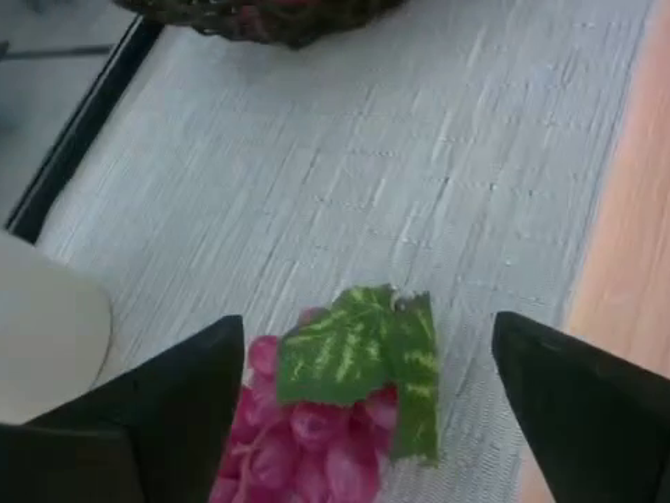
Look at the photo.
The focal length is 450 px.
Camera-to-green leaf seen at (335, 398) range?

14.5 cm

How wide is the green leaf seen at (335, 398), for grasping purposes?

3.6 cm

